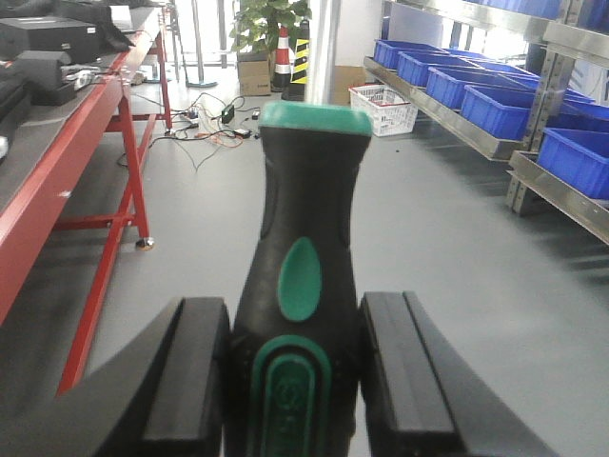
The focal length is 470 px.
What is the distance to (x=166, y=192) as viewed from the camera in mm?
2472

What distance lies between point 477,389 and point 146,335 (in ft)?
0.20

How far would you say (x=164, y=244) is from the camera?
205.4cm

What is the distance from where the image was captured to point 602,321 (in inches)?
66.69

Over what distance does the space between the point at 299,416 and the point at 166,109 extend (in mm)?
3212

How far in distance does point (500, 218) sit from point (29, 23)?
6.991ft

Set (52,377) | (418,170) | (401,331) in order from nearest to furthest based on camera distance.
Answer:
(401,331)
(52,377)
(418,170)

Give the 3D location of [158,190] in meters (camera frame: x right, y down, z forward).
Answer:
(-0.715, -0.095, 2.493)

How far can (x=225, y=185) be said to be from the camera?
2.56 m

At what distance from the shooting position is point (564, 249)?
6.812 ft

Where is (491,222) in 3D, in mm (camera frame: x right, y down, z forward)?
(955, 65, 2281)

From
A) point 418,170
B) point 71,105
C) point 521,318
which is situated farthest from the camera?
point 418,170

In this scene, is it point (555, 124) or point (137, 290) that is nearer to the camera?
point (137, 290)

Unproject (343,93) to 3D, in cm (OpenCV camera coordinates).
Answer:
(37.9, -88.1, 359.8)

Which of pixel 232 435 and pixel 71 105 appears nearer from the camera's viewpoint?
pixel 232 435

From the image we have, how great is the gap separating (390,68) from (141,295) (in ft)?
7.93

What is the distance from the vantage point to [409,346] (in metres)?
0.09

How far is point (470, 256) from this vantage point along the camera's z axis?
2028 millimetres

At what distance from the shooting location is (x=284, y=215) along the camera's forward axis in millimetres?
102

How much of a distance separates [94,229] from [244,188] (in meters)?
0.77

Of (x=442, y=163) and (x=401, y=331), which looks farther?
(x=442, y=163)

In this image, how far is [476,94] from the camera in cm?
237.0

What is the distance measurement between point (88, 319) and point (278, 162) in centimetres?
150.7
